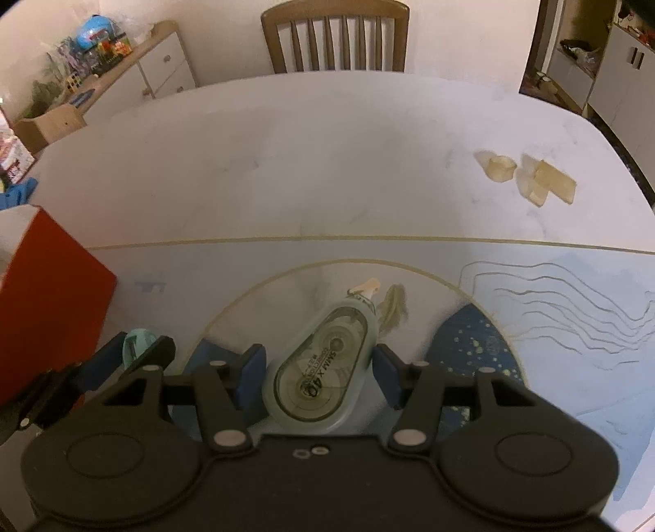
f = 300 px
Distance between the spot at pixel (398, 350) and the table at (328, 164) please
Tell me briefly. Best guess: 180 mm.
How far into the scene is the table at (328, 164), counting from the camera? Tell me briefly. I'd estimate 273 mm.
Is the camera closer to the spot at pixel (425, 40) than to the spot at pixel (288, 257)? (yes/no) No
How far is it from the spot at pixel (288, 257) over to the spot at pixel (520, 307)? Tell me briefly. About 181 mm.
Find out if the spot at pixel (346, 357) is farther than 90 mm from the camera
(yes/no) Yes
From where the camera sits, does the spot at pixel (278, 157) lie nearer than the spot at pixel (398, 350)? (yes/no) No
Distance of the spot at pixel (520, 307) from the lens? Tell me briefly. The camera is 192 mm from the spot at pixel (520, 307).
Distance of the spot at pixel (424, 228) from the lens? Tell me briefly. About 231 mm from the camera.
